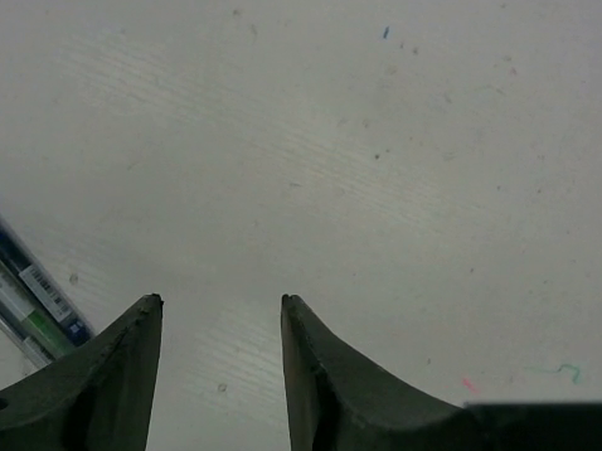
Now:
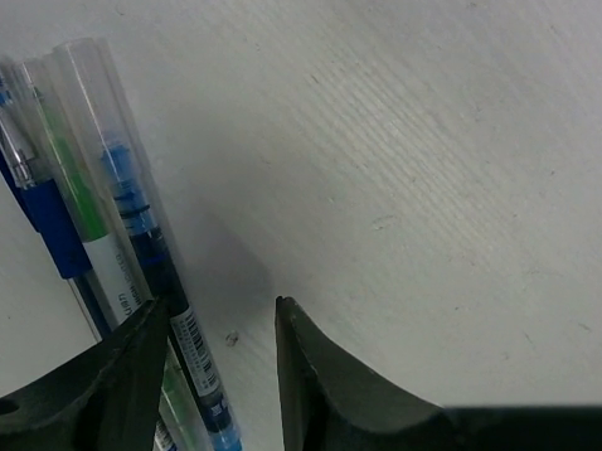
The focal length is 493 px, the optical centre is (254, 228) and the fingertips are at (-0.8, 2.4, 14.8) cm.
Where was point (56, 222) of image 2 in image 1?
out of view
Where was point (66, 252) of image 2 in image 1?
out of view
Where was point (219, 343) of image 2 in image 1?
[65, 284]
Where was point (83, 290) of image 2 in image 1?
out of view
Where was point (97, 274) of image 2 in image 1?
out of view
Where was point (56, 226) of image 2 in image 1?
out of view
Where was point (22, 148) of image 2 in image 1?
out of view
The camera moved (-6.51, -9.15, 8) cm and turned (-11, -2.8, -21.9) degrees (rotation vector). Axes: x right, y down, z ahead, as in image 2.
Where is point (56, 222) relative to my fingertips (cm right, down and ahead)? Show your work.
In image 1: out of view, so can't triangulate
Depth by eye ≈ 14.3 cm
Right of the camera = (x − centre x) × depth ÷ focal length = (56 − 254) × 14.3 ÷ 493 = -5.7 cm
Down from the camera = (y − centre y) × depth ÷ focal length = (222 − 228) × 14.3 ÷ 493 = -0.2 cm
From the fingertips = (right, down, depth) − fingertips = (-5.7, -0.2, 14.3) − (-0.8, 2.4, 14.8) = (-4.9, -2.6, -0.5) cm
Between the fingers? no
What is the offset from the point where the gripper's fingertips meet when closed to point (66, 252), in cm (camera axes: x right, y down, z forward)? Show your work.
In image 1: out of view, so can't triangulate
Depth by eye ≈ 14.6 cm
Right of the camera = (x − centre x) × depth ÷ focal length = (66 − 254) × 14.6 ÷ 493 = -5.6 cm
Down from the camera = (y − centre y) × depth ÷ focal length = (252 − 228) × 14.6 ÷ 493 = 0.7 cm
From the fingertips = (right, down, depth) − fingertips = (-5.6, 0.7, 14.6) − (-0.8, 2.4, 14.8) = (-4.8, -1.7, -0.2) cm
Between the fingers? maybe
